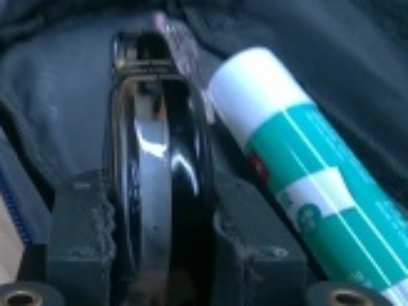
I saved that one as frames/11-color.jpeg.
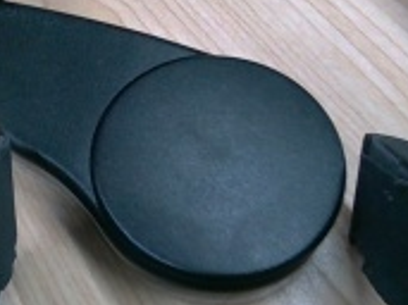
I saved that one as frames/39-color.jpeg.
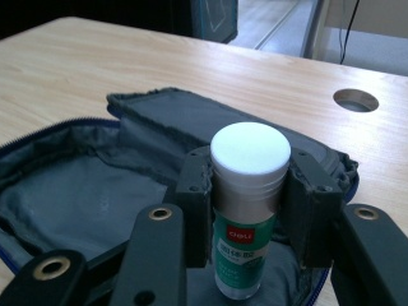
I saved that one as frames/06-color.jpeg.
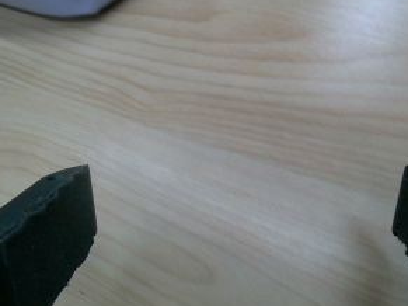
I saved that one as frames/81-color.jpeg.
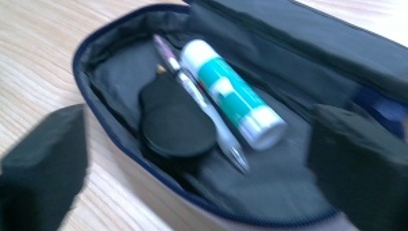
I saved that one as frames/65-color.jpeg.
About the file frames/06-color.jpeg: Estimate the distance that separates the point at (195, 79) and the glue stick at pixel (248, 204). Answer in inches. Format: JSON {"answer_in": 11.6}
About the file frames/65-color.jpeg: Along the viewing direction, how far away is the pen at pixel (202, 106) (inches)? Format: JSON {"answer_in": 8.3}
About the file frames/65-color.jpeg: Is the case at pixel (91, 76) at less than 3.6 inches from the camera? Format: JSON {"answer": false}
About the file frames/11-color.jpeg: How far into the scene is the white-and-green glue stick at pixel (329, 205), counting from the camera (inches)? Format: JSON {"answer_in": 5.9}
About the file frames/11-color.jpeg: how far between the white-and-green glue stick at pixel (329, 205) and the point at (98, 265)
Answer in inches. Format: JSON {"answer_in": 3.6}
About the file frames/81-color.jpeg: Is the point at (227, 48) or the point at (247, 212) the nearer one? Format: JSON {"answer": "point at (247, 212)"}
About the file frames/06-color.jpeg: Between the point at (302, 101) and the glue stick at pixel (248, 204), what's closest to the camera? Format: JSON {"answer": "glue stick at pixel (248, 204)"}
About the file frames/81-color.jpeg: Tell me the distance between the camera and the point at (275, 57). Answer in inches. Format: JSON {"answer_in": 6.1}
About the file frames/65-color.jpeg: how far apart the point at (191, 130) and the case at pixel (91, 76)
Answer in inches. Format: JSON {"answer_in": 3.8}
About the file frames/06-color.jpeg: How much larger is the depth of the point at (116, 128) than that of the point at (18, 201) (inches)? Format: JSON {"answer_in": 2.0}
